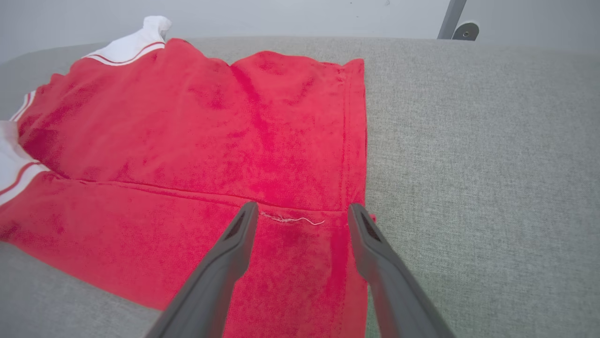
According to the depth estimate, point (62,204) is 18.2 cm from the camera.
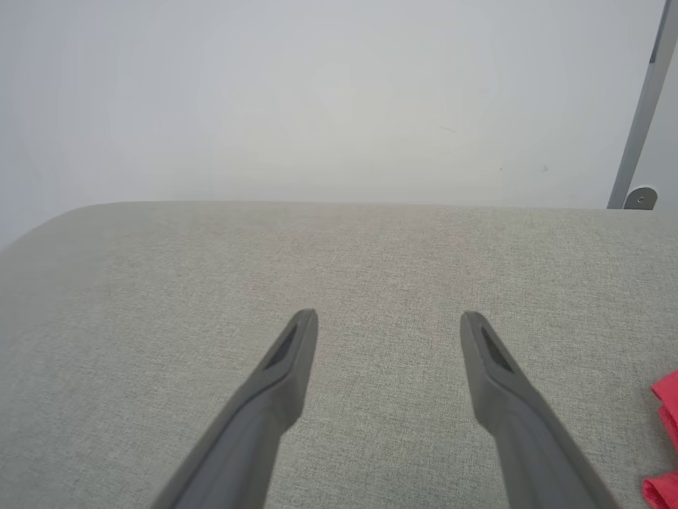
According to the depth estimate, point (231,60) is 60.6 cm from the camera.
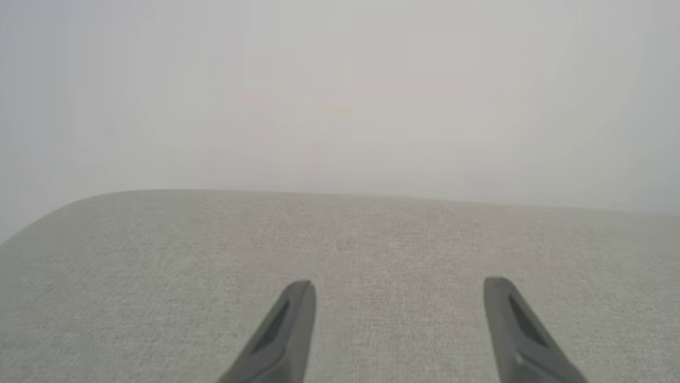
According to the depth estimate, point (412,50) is 61.6 cm from the camera.
